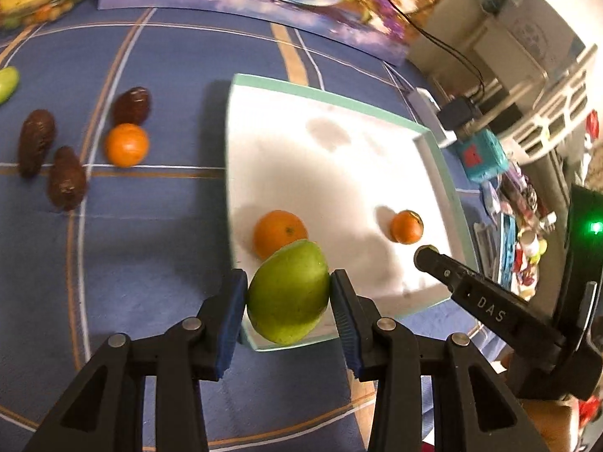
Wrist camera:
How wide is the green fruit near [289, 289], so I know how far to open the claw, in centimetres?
3.6
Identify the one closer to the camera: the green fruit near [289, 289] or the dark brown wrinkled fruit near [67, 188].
green fruit
